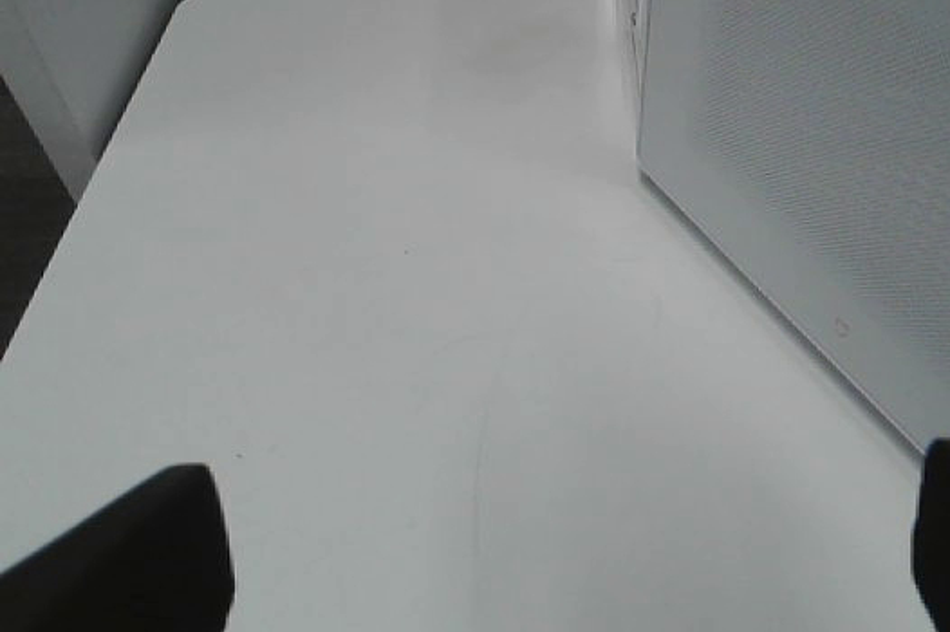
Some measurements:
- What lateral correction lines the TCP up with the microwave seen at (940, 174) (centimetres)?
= right: 14.0
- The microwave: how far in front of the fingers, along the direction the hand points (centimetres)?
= 23.2
